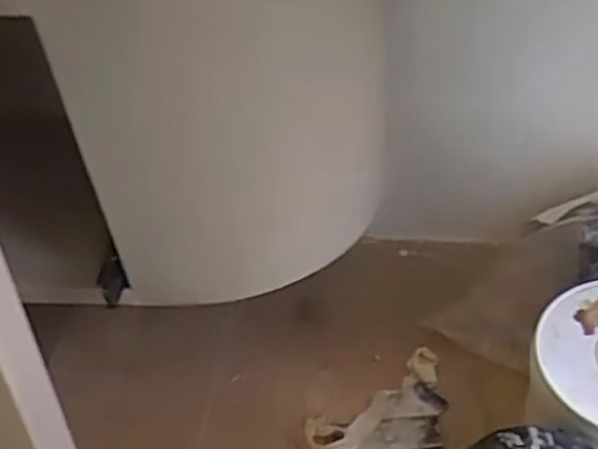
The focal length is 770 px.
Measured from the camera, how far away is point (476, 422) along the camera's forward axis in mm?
807

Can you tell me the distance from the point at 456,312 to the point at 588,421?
37.4 cm

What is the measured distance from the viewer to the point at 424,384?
33.57 inches

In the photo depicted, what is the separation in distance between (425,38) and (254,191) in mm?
271

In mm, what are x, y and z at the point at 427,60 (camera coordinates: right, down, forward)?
(148, -187, 887)

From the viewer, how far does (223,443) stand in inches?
33.14

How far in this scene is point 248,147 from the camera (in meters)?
0.865

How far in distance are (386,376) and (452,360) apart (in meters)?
0.080

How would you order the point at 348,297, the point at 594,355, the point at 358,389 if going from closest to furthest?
the point at 594,355 → the point at 358,389 → the point at 348,297

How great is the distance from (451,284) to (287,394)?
315 millimetres

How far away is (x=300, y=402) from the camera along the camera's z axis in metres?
0.886

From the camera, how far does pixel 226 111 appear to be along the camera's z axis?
2.585ft

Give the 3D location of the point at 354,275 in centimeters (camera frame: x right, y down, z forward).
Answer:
(7.3, 6.7, 100.4)

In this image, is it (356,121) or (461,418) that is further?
(356,121)

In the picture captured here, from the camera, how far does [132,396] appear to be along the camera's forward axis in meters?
0.831

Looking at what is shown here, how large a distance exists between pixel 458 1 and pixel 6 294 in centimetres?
60.2

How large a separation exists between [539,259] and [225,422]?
0.395 m

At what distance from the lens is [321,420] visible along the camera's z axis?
0.833 metres

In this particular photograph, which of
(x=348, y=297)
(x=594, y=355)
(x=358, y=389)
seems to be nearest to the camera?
(x=594, y=355)

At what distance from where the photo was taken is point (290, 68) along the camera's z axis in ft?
2.482

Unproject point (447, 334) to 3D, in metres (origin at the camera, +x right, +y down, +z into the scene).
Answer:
(0.182, 0.134, 0.920)

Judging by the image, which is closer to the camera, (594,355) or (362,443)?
(594,355)
